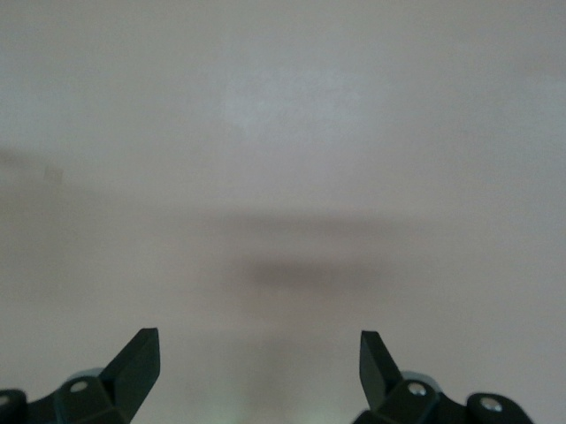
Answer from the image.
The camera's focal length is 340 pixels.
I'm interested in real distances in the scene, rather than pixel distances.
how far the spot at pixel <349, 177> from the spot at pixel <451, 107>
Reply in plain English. Measured in 3D, the distance from the spot at pixel <349, 177> to the spot at pixel <451, 107> is 18.4 centimetres.
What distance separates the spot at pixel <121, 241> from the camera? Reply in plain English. Along the camera's viewing axis, the spot at pixel <121, 241> is 57.1 centimetres out.
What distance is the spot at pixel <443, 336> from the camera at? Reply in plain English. The spot at pixel <443, 336> lies at roughly 58.1 centimetres from the camera.
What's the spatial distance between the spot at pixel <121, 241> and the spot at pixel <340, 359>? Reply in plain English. The distance from the spot at pixel <121, 241> to the spot at pixel <340, 359> is 42.6 centimetres.
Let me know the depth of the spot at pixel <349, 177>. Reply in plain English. Measured from the camera, the spot at pixel <349, 177> is 53.9 centimetres away.
